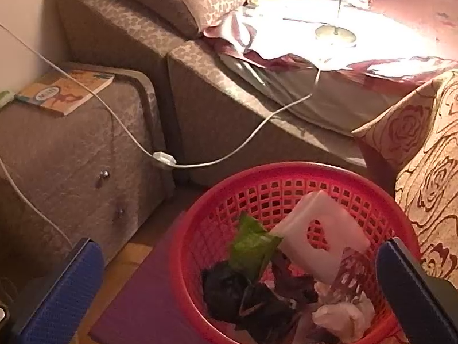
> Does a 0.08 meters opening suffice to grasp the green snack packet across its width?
Yep
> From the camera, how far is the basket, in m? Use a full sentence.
The camera sees the basket at a depth of 0.361 meters.
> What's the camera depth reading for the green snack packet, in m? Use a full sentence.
The green snack packet has a depth from the camera of 0.317 meters.
